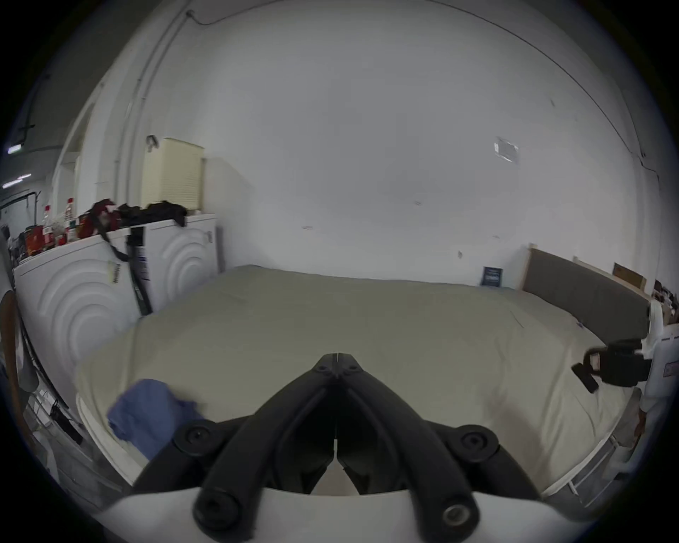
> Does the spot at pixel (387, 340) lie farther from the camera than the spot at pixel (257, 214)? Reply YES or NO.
NO
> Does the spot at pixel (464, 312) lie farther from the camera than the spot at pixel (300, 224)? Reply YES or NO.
NO
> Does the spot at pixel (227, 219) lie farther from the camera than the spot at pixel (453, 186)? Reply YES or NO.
YES
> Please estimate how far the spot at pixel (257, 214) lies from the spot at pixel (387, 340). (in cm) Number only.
109.1
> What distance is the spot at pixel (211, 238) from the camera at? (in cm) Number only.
108.6
